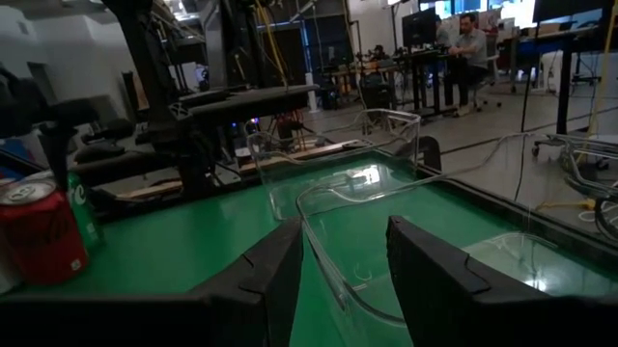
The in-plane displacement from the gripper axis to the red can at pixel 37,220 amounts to 0.335m to the left and 0.123m down.
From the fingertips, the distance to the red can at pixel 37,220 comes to 0.422m.
